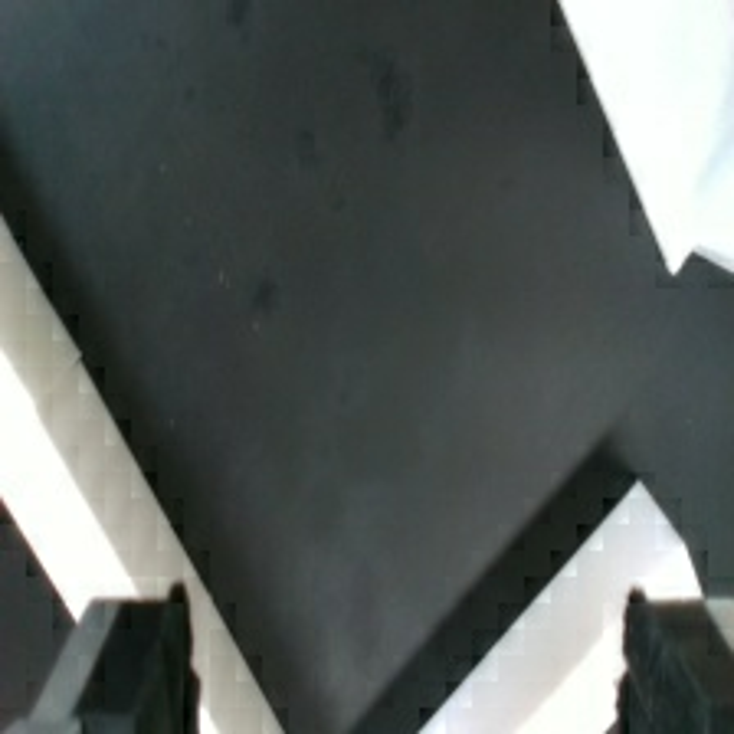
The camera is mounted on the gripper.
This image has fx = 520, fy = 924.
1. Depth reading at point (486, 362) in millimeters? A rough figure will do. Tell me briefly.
Around 196 mm.
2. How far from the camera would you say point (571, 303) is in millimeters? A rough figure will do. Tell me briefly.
194 mm, roughly.
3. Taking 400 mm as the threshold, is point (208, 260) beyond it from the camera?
No
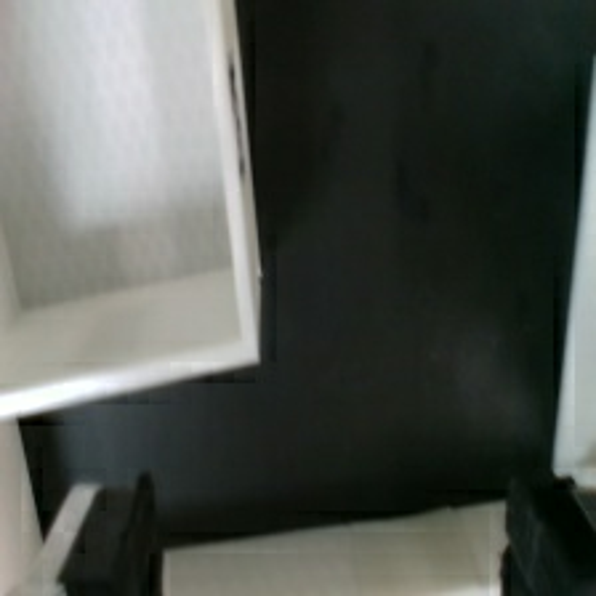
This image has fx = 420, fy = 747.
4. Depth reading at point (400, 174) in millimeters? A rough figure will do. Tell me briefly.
Around 183 mm.
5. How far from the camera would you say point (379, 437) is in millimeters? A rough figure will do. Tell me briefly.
213 mm, roughly.
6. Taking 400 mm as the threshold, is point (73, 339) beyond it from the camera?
No
